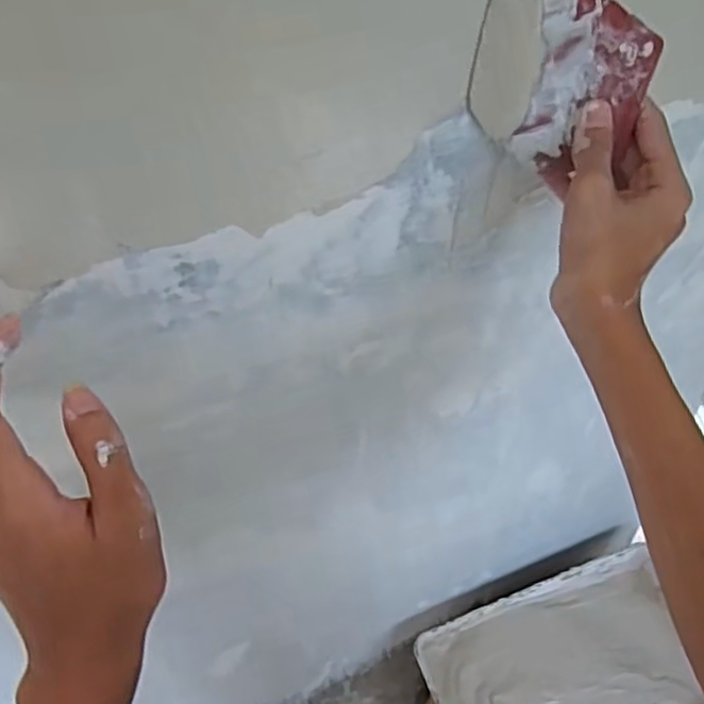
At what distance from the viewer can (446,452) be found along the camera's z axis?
69.1 centimetres

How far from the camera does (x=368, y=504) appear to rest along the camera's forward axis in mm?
722

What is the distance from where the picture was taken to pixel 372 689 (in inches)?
43.56

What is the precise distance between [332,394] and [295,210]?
169 mm

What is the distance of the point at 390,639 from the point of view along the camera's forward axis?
97.6cm

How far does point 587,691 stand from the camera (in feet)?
2.834

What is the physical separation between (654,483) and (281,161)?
272 mm

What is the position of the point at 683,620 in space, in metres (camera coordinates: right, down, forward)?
(0.162, 0.132, 0.337)

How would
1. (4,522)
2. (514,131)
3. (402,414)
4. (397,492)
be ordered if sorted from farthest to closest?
1. (397,492)
2. (402,414)
3. (514,131)
4. (4,522)

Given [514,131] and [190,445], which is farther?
[190,445]

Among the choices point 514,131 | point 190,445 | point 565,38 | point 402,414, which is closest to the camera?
point 565,38

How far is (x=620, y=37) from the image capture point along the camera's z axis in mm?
379

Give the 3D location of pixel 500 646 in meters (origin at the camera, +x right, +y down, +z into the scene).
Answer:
(0.189, 0.375, 0.903)

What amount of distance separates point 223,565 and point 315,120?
44.9 centimetres

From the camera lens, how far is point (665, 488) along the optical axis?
34.6 cm

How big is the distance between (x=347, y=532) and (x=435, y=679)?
0.278 meters

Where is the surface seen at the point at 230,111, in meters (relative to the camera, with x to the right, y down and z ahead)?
(-0.063, -0.128, 0.414)

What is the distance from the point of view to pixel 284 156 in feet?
1.433

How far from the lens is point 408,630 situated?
0.986 metres

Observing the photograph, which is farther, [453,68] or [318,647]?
[318,647]

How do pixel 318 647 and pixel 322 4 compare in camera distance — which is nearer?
pixel 322 4

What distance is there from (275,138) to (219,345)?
144 millimetres

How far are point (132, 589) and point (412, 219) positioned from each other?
285 mm
